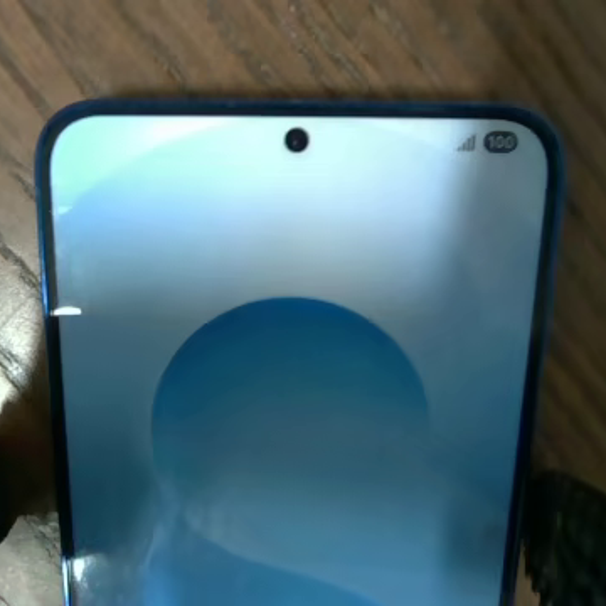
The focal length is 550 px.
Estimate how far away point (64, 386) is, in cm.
9.0
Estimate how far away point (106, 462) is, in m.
0.092
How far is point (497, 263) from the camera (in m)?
0.086
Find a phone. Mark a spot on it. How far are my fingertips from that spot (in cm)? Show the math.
Where the fingertips would meet: pixel (260, 497), depth ≈ 9.5 cm
Phone: pixel (297, 246), depth ≈ 8.5 cm
Ahead = object depth − fingertip depth = 8.5 − 9.5 = -1.0 cm
Right of the fingertips ≈ 0.6 cm
Down from the fingertips ≈ -4.3 cm
Straight-line distance = √(ahead² + right² + down²) = √((-1.0)² + 0.6² + (-4.3)²) = 4.5 cm
